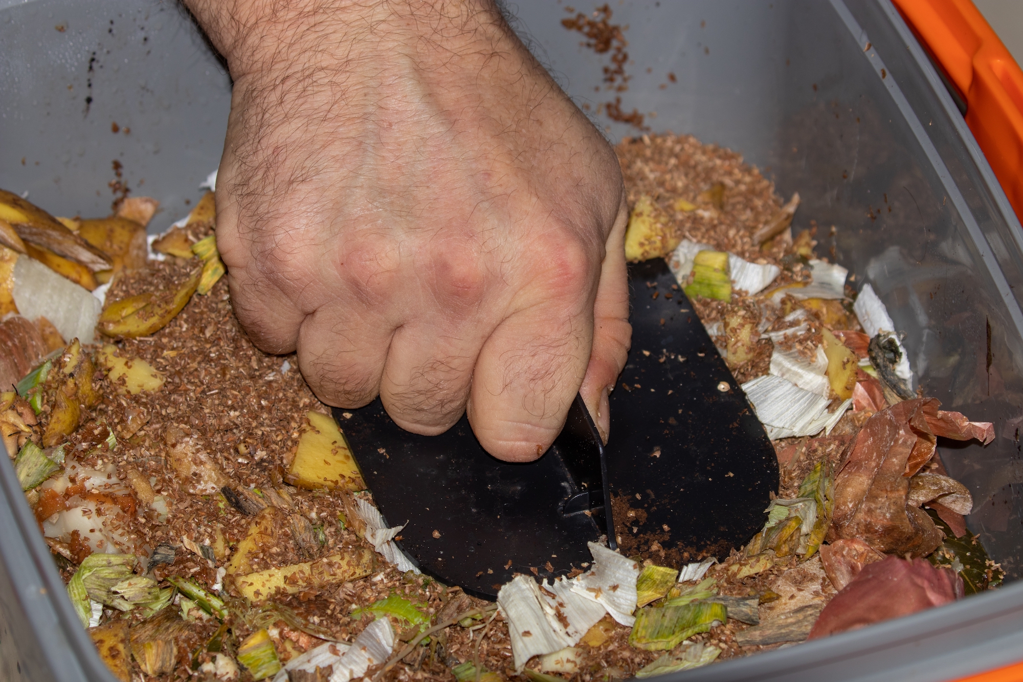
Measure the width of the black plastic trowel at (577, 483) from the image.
102 mm.

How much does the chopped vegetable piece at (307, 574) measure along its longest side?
35 mm.

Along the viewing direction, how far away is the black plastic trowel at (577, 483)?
302 mm.

